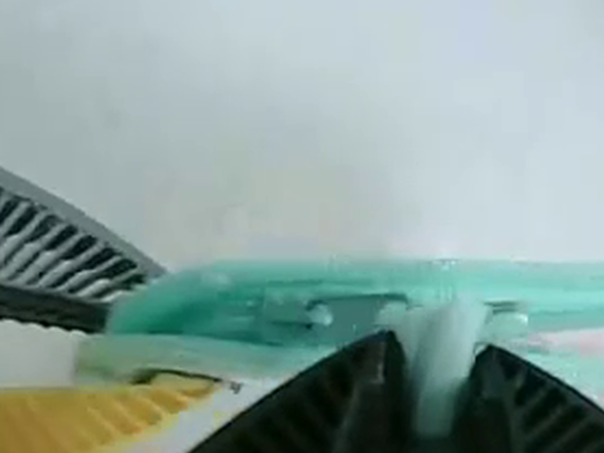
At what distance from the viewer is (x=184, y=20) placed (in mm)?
429

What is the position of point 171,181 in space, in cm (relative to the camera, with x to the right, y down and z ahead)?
(-5.0, -1.8, 39.9)

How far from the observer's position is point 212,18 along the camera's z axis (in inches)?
17.05

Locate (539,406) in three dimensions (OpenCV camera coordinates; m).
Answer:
(0.028, 0.022, 0.116)

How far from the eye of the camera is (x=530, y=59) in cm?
46.4

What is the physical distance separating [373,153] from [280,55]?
0.194 ft

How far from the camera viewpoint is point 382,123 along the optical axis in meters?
0.432

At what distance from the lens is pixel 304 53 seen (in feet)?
1.433

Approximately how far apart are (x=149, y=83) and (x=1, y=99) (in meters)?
0.054

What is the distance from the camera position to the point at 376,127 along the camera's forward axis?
430 mm

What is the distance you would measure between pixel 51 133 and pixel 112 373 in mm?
218

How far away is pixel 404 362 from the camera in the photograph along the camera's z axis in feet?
0.444

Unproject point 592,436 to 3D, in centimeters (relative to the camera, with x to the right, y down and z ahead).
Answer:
(3.3, 2.4, 10.8)

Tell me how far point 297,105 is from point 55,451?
256 millimetres

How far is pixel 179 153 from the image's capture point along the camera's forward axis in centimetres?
40.4

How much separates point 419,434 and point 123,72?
307 millimetres

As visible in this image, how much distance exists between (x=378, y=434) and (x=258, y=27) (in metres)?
0.334

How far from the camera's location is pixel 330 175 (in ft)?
1.361
